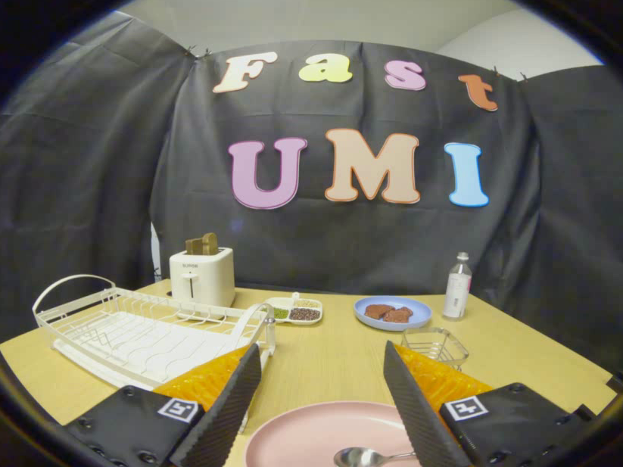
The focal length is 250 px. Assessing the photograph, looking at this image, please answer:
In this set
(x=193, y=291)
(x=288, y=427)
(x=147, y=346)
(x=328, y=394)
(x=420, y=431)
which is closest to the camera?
(x=420, y=431)

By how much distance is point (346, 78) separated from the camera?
32.14 inches

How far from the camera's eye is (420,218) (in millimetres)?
857

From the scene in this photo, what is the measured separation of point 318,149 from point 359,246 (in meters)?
0.433

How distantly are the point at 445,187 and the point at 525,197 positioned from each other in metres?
0.429

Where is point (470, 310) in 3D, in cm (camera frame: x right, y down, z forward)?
(48.9, 26.4, 61.3)

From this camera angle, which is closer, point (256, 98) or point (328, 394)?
point (328, 394)

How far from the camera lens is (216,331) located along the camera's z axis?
0.450 m

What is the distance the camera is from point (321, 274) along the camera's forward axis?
0.893 metres

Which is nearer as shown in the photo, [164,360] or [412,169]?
[164,360]

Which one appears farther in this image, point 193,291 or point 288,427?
point 193,291

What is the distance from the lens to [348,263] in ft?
2.903

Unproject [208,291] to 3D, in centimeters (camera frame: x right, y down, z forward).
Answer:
(-22.4, 13.9, 48.7)

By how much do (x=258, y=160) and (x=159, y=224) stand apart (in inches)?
19.74

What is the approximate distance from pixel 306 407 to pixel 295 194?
76.1 cm

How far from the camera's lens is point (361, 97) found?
0.825 meters

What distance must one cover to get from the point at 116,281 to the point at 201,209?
491mm

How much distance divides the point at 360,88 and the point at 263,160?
515 millimetres

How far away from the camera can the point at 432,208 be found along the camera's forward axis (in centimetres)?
85.2

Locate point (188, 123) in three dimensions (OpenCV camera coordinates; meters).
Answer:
(-0.522, -0.539, 0.852)

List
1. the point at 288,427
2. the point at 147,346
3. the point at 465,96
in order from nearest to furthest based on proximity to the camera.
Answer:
1. the point at 288,427
2. the point at 147,346
3. the point at 465,96

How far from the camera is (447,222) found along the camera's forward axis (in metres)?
0.846

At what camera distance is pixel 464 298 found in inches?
21.08
